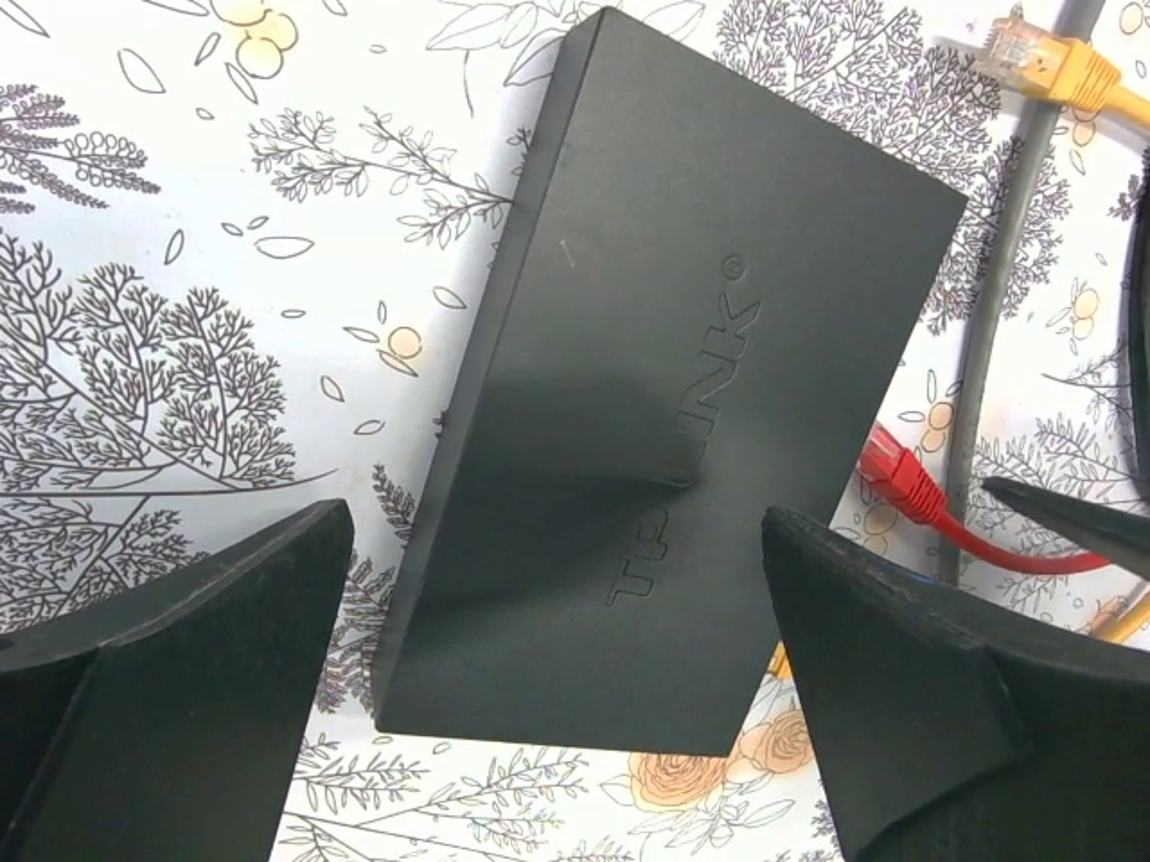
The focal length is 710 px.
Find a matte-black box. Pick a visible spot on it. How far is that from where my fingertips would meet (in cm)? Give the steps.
Where the fingertips would meet: at (554, 522), depth ≈ 14.9 cm
Matte-black box: at (716, 264), depth ≈ 15.1 cm
Forward = object depth − fingertip depth = 15.1 − 14.9 = 0.2 cm
Right of the fingertips ≈ 3.5 cm
Down from the fingertips ≈ -5.5 cm
Straight-line distance = √(forward² + right² + down²) = √(0.2² + 3.5² + (-5.5)²) = 6.5 cm
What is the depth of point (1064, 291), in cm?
21.7
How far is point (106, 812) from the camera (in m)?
0.072
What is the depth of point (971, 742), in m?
0.075
